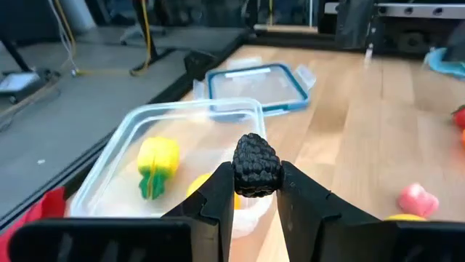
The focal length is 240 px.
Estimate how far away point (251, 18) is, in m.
2.108
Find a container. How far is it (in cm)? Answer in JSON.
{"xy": [215, 137], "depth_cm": 34.9}
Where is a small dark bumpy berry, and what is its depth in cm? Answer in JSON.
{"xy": [256, 161], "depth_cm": 9.9}
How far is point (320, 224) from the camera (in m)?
0.060
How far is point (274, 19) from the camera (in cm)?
233.6
